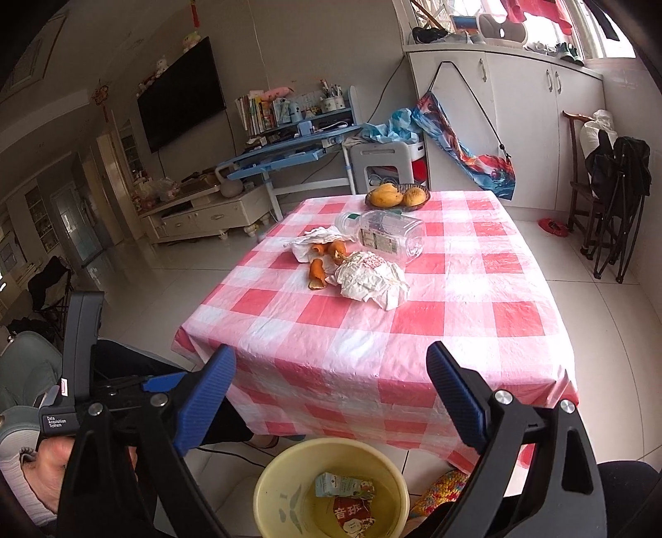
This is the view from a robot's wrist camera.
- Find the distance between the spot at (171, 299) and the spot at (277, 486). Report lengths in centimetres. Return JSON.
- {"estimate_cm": 135.7}
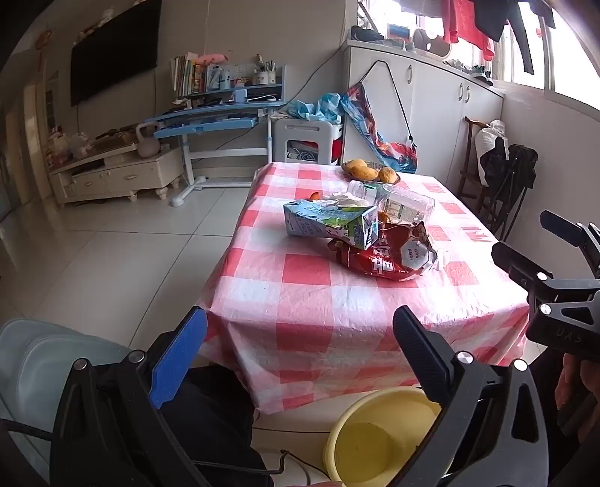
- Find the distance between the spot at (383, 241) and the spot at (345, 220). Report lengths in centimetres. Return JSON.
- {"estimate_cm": 6.0}
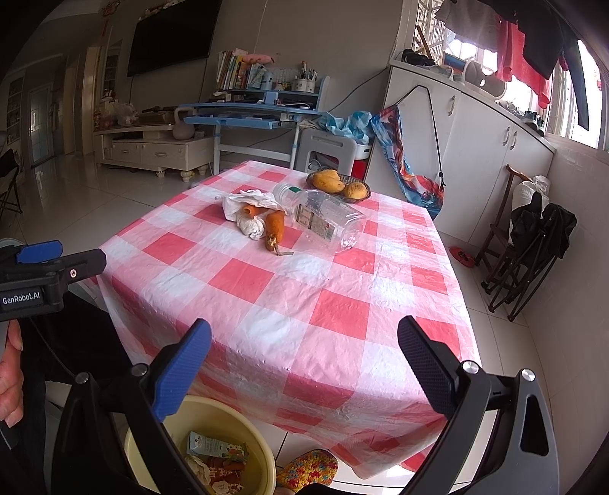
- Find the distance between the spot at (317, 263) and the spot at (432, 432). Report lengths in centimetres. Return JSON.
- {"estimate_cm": 25.0}
